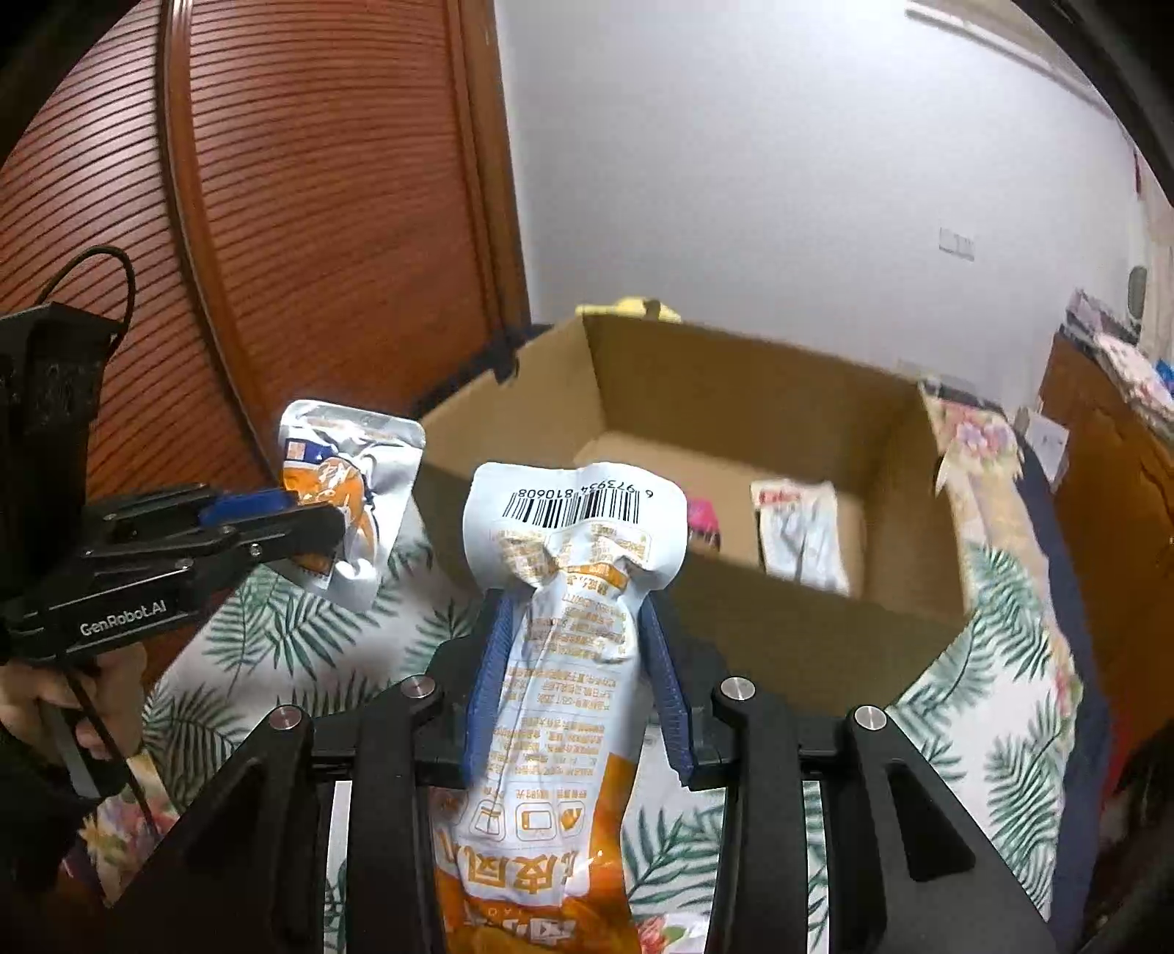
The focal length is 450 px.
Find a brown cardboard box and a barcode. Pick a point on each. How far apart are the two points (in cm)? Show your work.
Brown cardboard box: at (706, 409), depth ≈ 39.2 cm
Barcode: at (601, 501), depth ≈ 12.9 cm
Difference across the image ≈ 13.4 cm
Depth difference = 39.2 - 12.9 = 26.3 cm
Distance = sqrt(difference across the image^2 + depth difference^2) = sqrt(13.4^2 + 26.3^2) = 29.5 cm
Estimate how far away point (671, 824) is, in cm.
18.4
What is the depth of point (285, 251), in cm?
58.1
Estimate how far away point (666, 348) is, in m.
0.378
